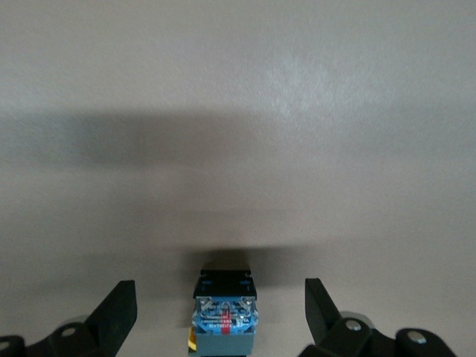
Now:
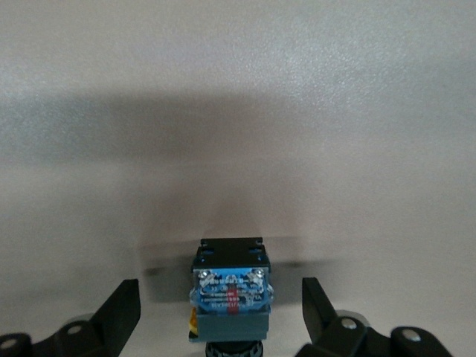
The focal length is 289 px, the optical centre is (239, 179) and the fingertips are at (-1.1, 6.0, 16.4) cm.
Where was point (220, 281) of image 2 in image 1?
[217, 307]
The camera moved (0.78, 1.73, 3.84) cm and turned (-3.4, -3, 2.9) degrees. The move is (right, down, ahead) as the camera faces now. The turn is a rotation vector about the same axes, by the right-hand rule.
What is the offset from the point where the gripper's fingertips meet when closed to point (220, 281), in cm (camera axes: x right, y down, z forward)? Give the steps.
Same point in image 1: (217, 307)
Lens distortion: small
Corrected for the turn = (217, 307) rotated by (3.4, 3, -2.9) degrees = (238, 287)
Disparity in x = 238 - 220 = 18 px
Pixels from centre = 238 - 239 = -1 px
Depth = (focal length * move right - pixels from centre * move ahead) / disparity = (289 * 0.78 - (-1) * 3.84) / 18 = (225.42 - (-3.84)) / 18 = 229.26 / 18 = 12.7 cm
Right of the camera = (x - centre x) * depth / focal length = (220 - 239) * 12.7 / 289 = -0.8 cm
Down from the camera = (y - centre y) * depth / focal length = (281 - 179) * 12.7 / 289 = 4.5 cm
From the fingertips = (right, down, depth) - fingertips = (-0.8, 4.5, 12.7) - (-1.1, 6.0, 16.4) = (0.3, -1.5, -3.7) cm
Between the fingers? no
